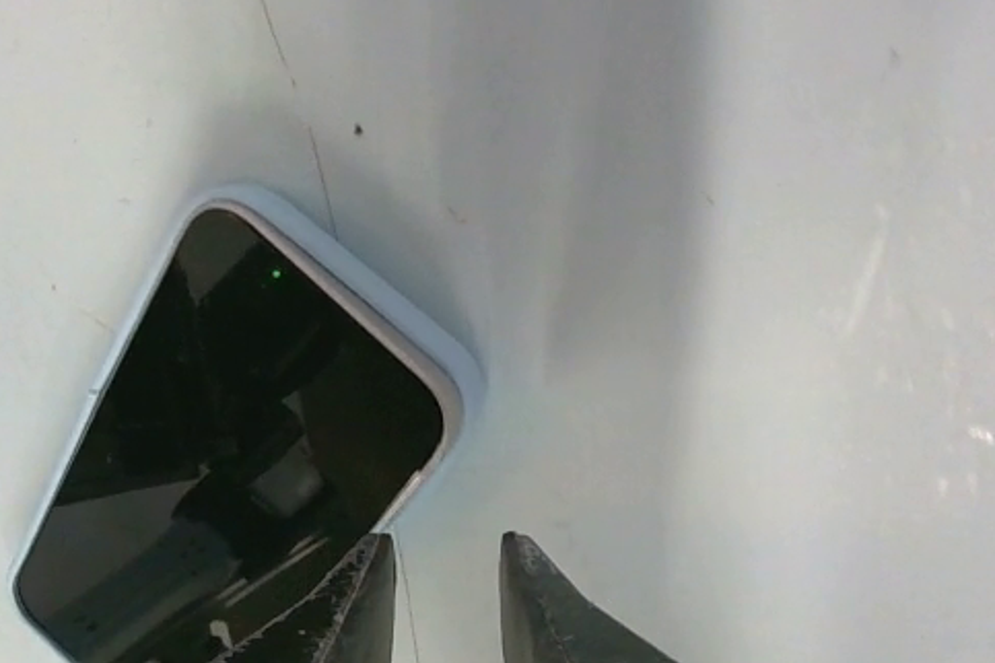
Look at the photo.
Input: In the left-right direction, how far is the phone from the fingers? Answer in mm.
Output: Left 36 millimetres.
Input: How far is the phone in front of your fingers, counting only the gripper's forward direction? Answer in mm.
Output: About 41 millimetres.
